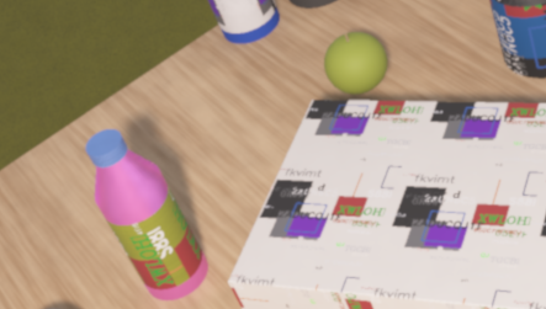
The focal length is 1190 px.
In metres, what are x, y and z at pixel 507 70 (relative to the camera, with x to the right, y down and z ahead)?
(0.215, -0.077, 1.092)

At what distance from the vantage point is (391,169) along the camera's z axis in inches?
36.59

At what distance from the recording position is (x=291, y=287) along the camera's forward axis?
875 mm

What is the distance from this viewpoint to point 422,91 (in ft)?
3.635

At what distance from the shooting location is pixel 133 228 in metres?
0.957

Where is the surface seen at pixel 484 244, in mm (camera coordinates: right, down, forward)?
(150, 64, 847)

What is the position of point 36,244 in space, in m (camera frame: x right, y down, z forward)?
(-0.222, 0.084, 1.124)

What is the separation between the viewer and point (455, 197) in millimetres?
887

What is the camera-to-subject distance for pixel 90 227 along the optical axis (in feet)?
3.666

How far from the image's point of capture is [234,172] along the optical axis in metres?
1.109

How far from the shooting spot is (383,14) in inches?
47.67

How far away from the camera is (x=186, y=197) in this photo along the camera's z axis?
1105 mm
